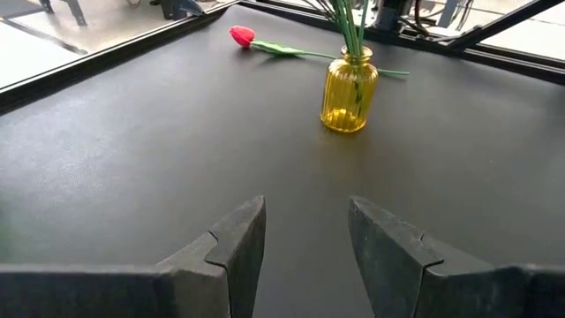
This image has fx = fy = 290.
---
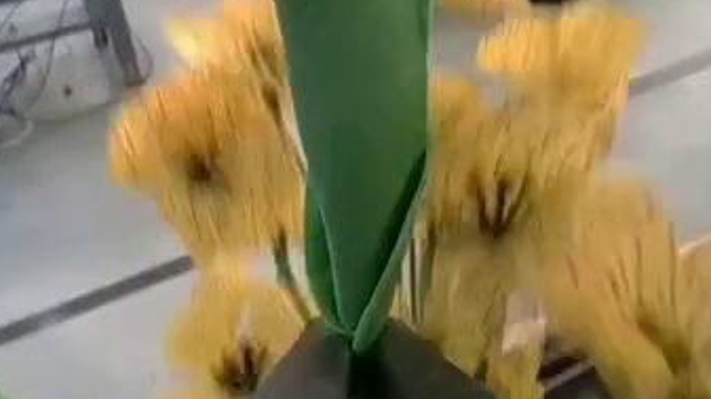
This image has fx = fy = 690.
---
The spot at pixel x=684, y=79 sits 269.2 cm from the camera.
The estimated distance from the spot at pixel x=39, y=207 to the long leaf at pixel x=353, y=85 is 254.7 cm.
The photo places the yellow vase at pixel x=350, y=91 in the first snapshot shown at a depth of 33.3 cm.
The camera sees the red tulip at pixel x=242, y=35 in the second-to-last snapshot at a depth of 53.3 cm.
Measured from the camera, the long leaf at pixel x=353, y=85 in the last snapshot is 9.5 cm away.
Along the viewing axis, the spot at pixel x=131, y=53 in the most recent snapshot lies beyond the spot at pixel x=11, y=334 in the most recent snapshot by 140.8 cm.
